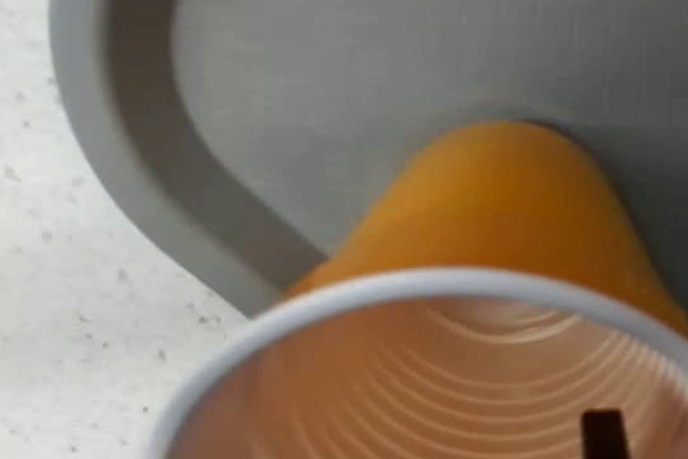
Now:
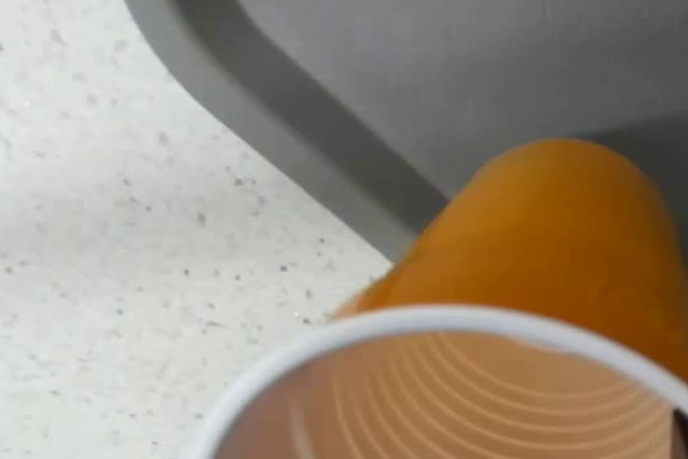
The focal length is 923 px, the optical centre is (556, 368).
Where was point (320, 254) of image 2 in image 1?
hidden
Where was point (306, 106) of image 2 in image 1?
[273, 248]
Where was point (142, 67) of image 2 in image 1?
[100, 204]
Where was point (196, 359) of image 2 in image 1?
out of view
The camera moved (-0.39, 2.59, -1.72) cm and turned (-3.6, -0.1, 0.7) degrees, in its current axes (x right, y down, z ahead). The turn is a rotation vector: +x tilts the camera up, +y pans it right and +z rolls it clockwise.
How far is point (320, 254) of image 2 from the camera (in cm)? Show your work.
Match in image 1: hidden, so can't triangulate
Depth by eye: about 27.8 cm
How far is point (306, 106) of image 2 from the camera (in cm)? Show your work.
Match in image 1: (273, 248)
Lens distortion: small
Without the rotation = (273, 248) rotated by (3.6, 0.1, -0.7) degrees = (270, 192)
Parallax in y = 192 - 106 = 86 px
Pixels from centre = 192 - 368 = -176 px
Depth = (focal length * move down - pixels from centre * move ahead) / parallax = (923 * 2.59 - (-176) * (-1.72)) / 86 = (2390.57 - 302.72) / 86 = 2087.85 / 86 = 24.3 cm
